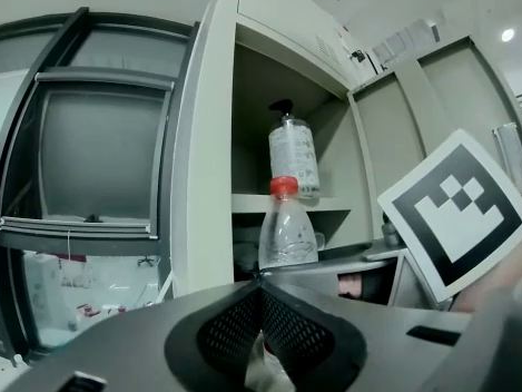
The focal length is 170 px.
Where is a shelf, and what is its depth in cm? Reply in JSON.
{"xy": [249, 204], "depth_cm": 18.5}
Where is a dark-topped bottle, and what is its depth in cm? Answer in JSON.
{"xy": [294, 155], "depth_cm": 22.5}
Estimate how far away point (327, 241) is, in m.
0.337
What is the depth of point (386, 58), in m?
2.975
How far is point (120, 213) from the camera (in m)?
0.725
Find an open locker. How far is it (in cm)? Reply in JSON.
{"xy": [204, 135], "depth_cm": 11.2}
